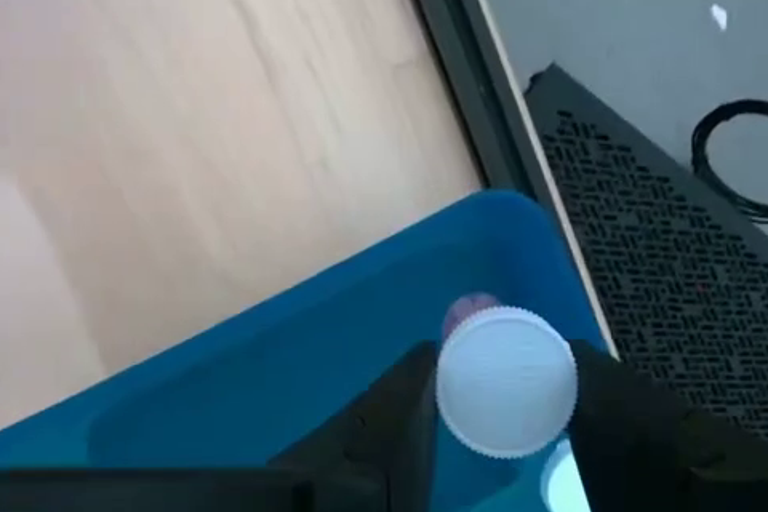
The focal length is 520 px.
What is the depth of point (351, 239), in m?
0.206
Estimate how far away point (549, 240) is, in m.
0.152
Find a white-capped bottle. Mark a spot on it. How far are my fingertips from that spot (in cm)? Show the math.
Where the fingertips would meet: at (498, 359), depth ≈ 10.9 cm
White-capped bottle: at (508, 383), depth ≈ 9.3 cm
Forward = object depth − fingertip depth = 9.3 − 10.9 = -1.6 cm
Right of the fingertips ≈ 0.0 cm
Down from the fingertips ≈ 0.2 cm
Straight-line distance = √(forward² + right² + down²) = √((-1.6)² + 0.0² + 0.2²) = 1.6 cm
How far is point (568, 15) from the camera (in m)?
1.057
